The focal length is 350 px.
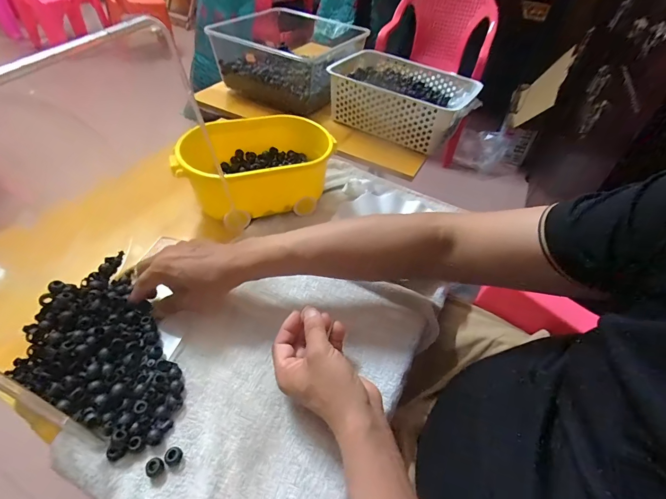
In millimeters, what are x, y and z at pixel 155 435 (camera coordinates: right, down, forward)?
(-171, 180, 340)

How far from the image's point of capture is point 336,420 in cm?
30.6

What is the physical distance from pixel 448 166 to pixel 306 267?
152.7 cm

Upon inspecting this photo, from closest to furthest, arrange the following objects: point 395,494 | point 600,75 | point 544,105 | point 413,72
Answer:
point 395,494
point 413,72
point 600,75
point 544,105

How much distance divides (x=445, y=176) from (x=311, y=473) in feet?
5.299

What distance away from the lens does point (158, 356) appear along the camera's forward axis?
0.387 meters

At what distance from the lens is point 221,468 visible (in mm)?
336

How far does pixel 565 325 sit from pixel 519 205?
1417mm

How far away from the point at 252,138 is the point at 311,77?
0.871 feet

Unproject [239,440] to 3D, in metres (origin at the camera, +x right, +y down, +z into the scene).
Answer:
(-0.095, 0.192, 0.354)

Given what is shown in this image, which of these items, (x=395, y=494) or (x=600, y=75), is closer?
(x=395, y=494)

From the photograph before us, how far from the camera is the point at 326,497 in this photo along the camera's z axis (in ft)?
1.070

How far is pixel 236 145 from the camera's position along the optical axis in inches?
24.81

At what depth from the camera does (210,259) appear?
406 mm

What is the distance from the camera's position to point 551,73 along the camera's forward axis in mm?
1517

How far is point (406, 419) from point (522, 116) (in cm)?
160.4

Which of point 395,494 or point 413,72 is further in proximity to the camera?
point 413,72

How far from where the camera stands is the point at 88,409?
1.124ft

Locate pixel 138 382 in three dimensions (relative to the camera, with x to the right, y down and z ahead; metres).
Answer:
(-0.201, 0.139, 0.364)

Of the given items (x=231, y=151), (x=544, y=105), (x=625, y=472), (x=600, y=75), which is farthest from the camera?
(x=544, y=105)

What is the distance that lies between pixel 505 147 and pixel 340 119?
1202 mm

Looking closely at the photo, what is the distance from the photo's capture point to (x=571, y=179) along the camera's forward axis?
1627 mm
